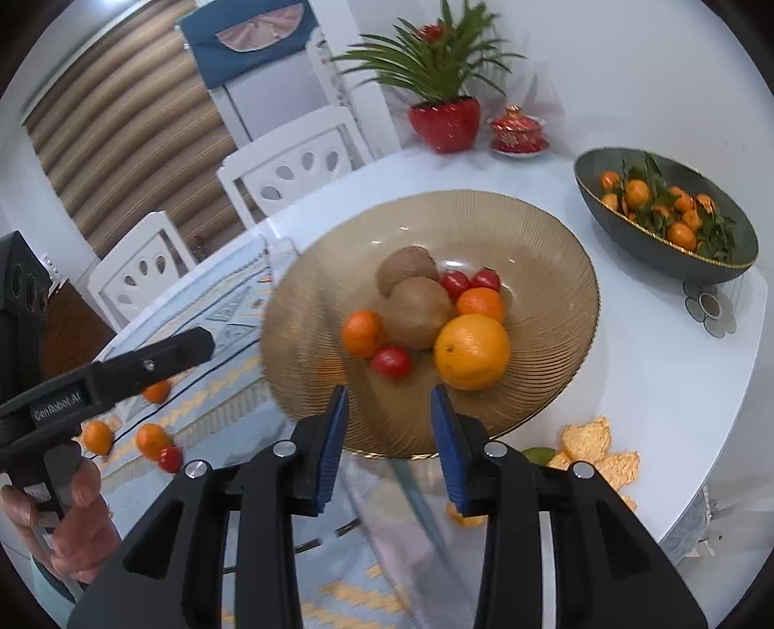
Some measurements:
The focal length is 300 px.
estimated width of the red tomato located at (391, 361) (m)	0.03
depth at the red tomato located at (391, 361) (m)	0.24
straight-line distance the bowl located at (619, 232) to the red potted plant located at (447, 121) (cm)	42
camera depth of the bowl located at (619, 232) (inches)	9
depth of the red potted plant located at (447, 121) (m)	0.49
